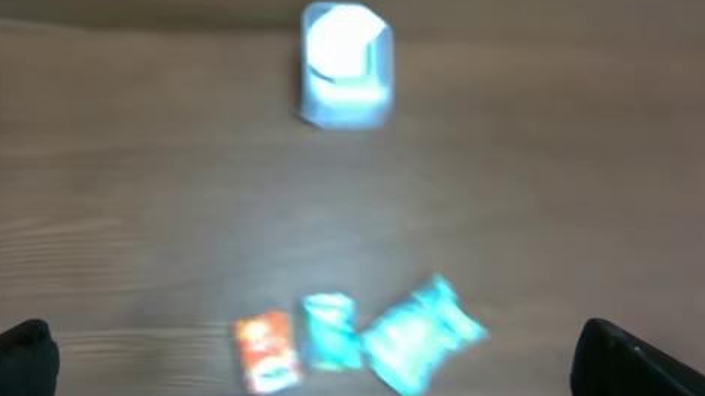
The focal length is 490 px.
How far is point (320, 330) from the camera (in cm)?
50.1
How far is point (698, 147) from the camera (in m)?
0.682
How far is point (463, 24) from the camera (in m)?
0.676
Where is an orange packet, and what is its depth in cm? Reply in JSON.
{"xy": [263, 332], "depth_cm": 50.9}
